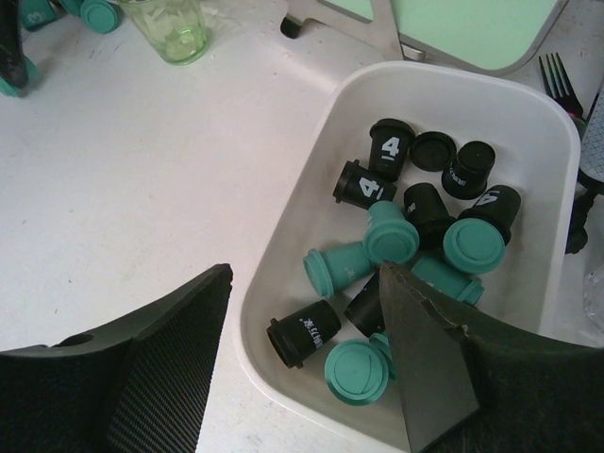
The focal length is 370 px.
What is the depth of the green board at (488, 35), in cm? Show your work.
Real span ≈ 9.8 cm
Opposite edges: (402, 35), (544, 35)
Span in pixels = 544 - 402 = 142 px
Depth = focal length * real span / span in pixels = 370 * 9.8 / 142 = 25.5 cm
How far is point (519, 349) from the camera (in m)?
0.06
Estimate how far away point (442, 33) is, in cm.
27.5
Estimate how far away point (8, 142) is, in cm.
37.9
